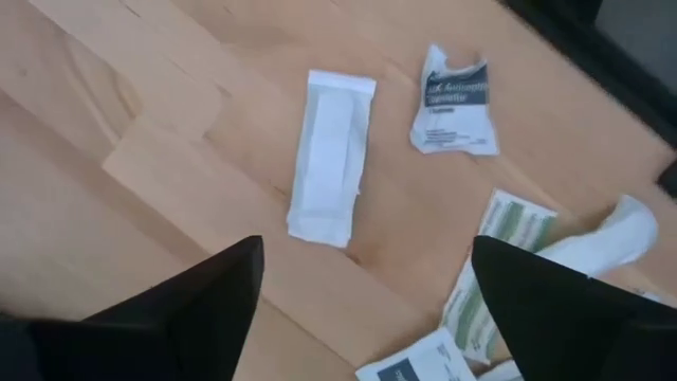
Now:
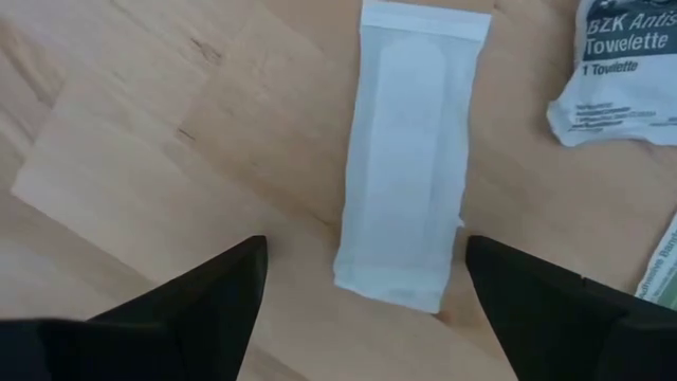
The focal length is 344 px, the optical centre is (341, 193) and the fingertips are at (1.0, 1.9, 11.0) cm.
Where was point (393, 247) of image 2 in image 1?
[321, 207]
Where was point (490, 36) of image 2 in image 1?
[377, 92]
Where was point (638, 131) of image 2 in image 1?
[462, 147]
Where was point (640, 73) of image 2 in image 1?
[456, 114]
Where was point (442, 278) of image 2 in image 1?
[348, 225]
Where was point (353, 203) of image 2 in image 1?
[299, 179]
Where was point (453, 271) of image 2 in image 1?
[355, 222]
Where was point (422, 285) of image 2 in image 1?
[337, 230]
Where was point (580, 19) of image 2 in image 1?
[422, 85]
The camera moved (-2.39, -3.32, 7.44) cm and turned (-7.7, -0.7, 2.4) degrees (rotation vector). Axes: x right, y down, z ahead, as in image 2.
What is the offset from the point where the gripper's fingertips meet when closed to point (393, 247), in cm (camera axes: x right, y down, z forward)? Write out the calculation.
Match in image 1: (321, 207)
Lens distortion: small
Corrected for the turn = (321, 207) rotated by (7.7, 0.7, -2.4) degrees = (325, 161)
Shift in y = 161 - 247 = -86 px
Pixels from centre = 161 - 193 = -32 px
Depth = (focal length · move down - pixels from centre · move ahead) / shift = (344 · (-3.32) - (-32) · 7.44) / (-86) = (-1142.08 - (-238.08)) / (-86) = -904 / (-86) = 10.5 cm
Right of the camera = (x - centre x) · depth / focal length = (393 - 341) · 10.5 / 344 = 1.6 cm
Down from the camera = (y - centre y) · depth / focal length = (247 - 193) · 10.5 / 344 = 1.6 cm
Offset = (right, down, depth) - fingertips = (1.6, 1.6, 10.5) - (1.0, 1.9, 11.0) = (0.6, -0.3, -0.5) cm
Would closing now pinch that exact spot? yes
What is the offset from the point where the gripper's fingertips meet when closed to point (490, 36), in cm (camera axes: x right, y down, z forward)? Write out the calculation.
Match in image 1: (377, 92)
Lens distortion: small
Corrected for the turn = (377, 92) rotated by (7.7, 0.7, -2.4) degrees = (378, 38)
Shift in x = 378 - 490 = -112 px
Pixels from centre = 378 - 341 = 37 px
Depth = (focal length · move right - pixels from centre · move ahead) / shift = (344 · (-2.39) - 37 · 7.44) / (-112) = (-822.16 - 275.28) / (-112) = -1097.44 / (-112) = 9.8 cm
Right of the camera = (x - centre x) · depth / focal length = (490 - 341) · 9.8 / 344 = 4.2 cm
Down from the camera = (y - centre y) · depth / focal length = (36 - 193) · 9.8 / 344 = -4.5 cm
Offset = (right, down, depth) - fingertips = (4.2, -4.5, 9.8) - (1.0, 1.9, 11.0) = (3.2, -6.4, -1.2) cm
Would closing now pinch that exact spot? no
